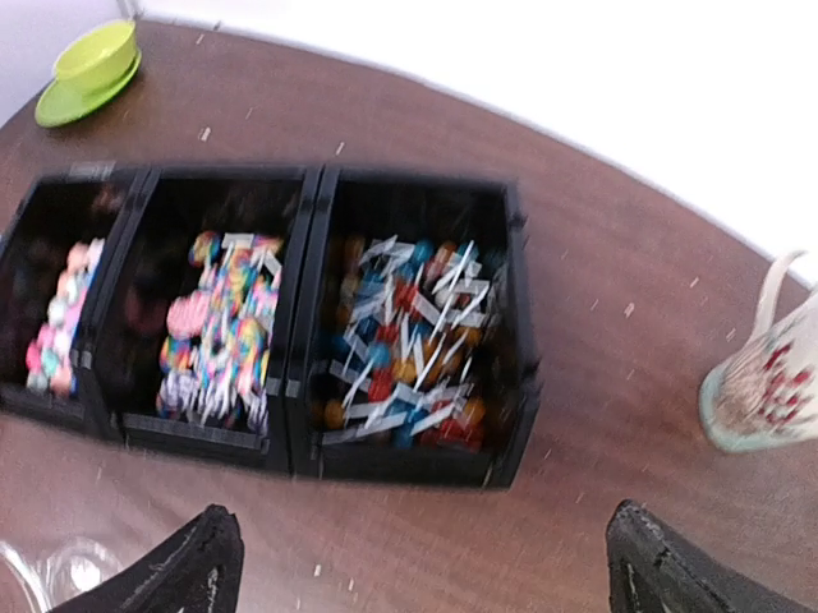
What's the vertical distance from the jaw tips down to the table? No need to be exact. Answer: approximately 17 centimeters
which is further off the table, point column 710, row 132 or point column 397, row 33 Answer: point column 710, row 132
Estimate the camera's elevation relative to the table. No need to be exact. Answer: approximately 27 centimeters
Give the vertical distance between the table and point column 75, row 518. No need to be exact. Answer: approximately 0 centimeters
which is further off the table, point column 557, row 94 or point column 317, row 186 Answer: point column 317, row 186
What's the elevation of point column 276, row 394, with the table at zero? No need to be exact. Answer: approximately 8 centimeters
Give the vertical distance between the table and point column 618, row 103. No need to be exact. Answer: approximately 5 centimeters
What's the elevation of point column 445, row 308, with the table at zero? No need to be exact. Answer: approximately 2 centimeters
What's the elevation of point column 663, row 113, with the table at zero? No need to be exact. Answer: approximately 7 centimeters
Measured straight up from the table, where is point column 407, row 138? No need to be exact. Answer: approximately 0 centimeters
